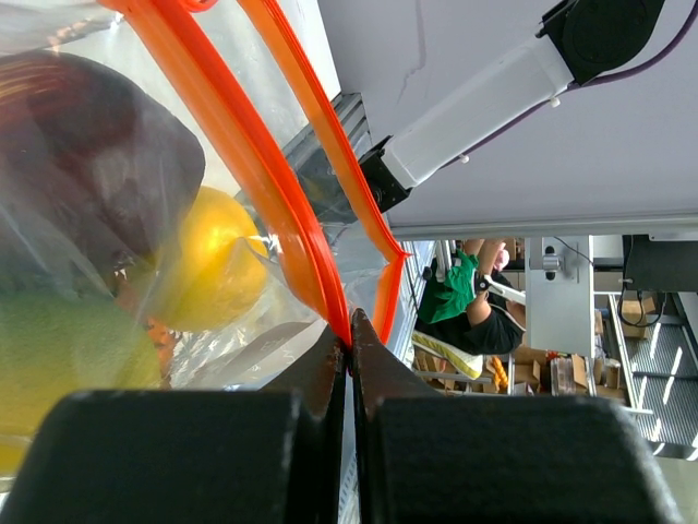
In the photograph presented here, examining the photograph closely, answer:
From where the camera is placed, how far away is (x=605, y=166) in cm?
72.2

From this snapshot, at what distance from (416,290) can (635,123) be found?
622 millimetres

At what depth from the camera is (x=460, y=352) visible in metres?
1.869

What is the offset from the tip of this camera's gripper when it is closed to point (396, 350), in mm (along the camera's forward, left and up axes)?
(825, -102, -177)

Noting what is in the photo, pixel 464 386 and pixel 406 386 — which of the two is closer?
pixel 406 386

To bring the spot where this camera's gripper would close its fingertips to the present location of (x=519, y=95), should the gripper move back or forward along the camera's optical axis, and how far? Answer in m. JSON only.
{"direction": "forward", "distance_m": 0.255}

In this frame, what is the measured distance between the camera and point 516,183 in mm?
790

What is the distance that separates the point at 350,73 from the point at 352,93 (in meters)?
0.035

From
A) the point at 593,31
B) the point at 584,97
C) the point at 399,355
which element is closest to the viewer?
the point at 593,31

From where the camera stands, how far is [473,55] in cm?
68.2

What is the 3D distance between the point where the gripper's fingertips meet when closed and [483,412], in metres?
0.117

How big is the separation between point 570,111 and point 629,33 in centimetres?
37.1

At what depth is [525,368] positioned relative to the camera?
4.509 meters

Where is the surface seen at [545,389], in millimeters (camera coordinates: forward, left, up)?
(4385, -1999, -1279)

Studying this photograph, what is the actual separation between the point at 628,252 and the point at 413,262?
478 millimetres

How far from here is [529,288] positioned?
44.21 inches

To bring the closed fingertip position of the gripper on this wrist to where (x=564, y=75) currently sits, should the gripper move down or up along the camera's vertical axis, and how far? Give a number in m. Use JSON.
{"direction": "up", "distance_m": 0.188}

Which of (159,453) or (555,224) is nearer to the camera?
(159,453)

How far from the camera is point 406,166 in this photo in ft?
1.555

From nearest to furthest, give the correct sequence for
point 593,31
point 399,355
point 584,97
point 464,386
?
point 593,31, point 584,97, point 399,355, point 464,386

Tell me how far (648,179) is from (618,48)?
0.466m

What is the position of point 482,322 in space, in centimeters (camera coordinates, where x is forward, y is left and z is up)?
(175.1, -53.4, -23.5)

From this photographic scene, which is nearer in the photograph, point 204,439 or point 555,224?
point 204,439

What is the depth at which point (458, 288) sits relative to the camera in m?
1.524

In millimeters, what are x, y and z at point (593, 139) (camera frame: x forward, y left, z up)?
(697, -398, 208)

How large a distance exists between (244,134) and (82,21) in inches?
7.14

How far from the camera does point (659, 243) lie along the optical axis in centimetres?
86.7
